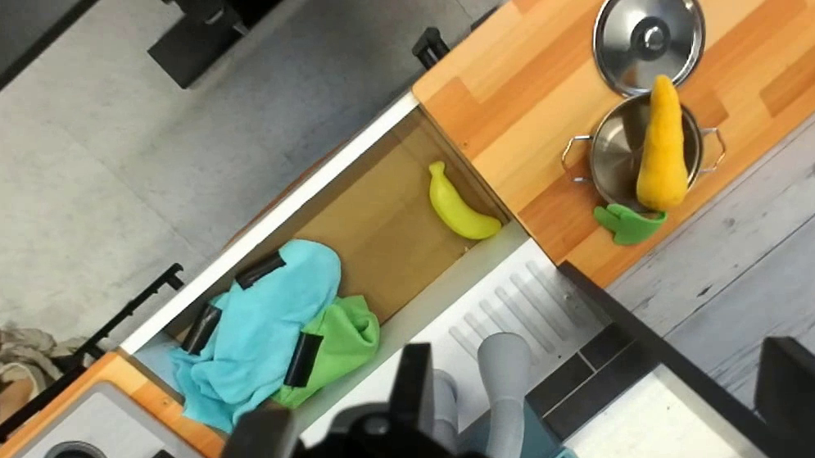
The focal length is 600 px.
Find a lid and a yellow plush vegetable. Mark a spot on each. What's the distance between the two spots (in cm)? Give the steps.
Lid: pixel (647, 29), depth ≈ 48.0 cm
Yellow plush vegetable: pixel (662, 187), depth ≈ 46.6 cm
Difference across the image ≈ 12.8 cm
Depth difference = 48.0 − 46.6 = 1.4 cm
Straight-line distance = √(difference across the image² + depth difference²) = √(12.8² + 1.4²) = 12.9 cm
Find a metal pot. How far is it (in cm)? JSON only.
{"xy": [618, 140], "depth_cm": 49.7}
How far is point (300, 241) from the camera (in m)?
0.571
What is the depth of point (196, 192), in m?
1.002
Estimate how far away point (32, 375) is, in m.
0.937
